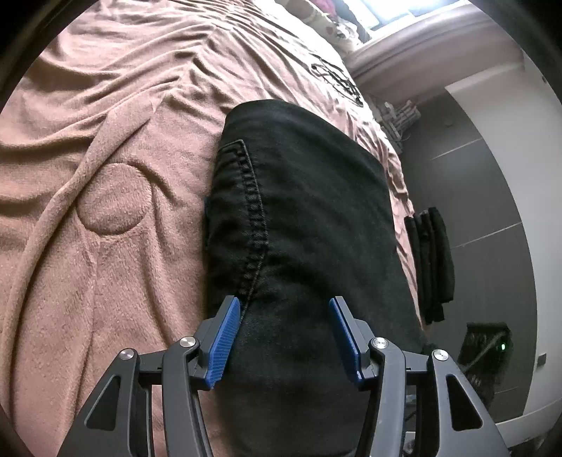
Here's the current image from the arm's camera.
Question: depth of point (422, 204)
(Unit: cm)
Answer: 139.5 centimetres.

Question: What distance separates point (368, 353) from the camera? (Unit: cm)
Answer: 7.2 centimetres.

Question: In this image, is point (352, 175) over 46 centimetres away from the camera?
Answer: No.

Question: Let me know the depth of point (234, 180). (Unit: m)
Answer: 0.143 metres.

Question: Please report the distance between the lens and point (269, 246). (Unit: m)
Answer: 0.128 metres.

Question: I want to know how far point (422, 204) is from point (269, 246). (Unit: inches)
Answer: 66.6 inches.

